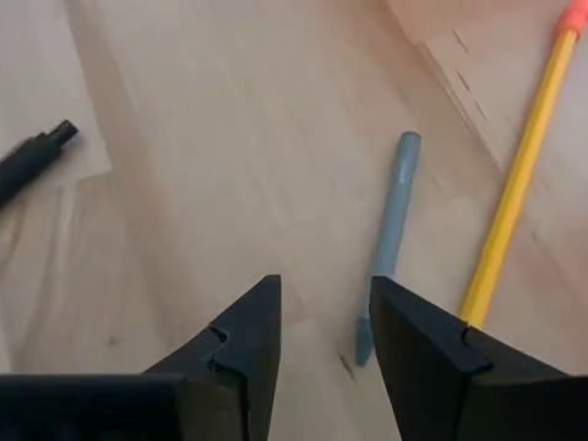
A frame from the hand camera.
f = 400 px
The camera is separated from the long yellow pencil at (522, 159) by 0.154 m.
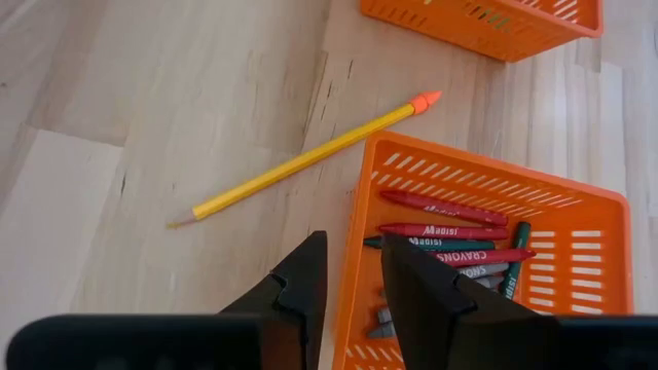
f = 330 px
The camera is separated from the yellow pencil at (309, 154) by 0.194 m.
